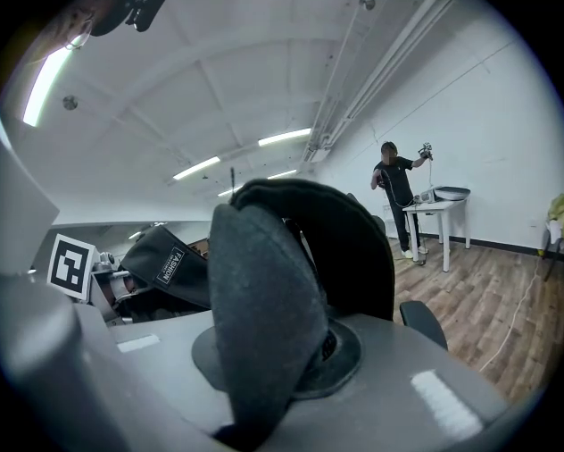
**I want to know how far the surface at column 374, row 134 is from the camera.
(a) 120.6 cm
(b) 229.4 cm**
b

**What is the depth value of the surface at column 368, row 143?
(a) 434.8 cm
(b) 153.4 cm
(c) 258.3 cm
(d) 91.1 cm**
c

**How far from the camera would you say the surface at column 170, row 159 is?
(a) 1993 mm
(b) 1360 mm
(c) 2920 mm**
c

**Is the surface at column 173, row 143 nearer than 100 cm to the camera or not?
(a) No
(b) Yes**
a

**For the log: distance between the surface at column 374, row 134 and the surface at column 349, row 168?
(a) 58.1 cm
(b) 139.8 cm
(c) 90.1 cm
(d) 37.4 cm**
b

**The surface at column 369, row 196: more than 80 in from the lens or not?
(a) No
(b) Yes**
b

